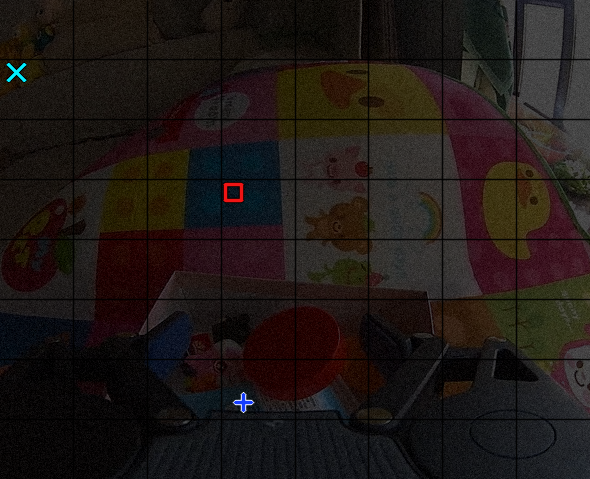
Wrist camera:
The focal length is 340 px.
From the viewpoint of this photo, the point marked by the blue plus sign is 192 mm away.
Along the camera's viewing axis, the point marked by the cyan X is 931 mm out.
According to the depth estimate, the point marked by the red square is 344 mm from the camera.
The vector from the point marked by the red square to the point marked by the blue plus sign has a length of 215 mm.
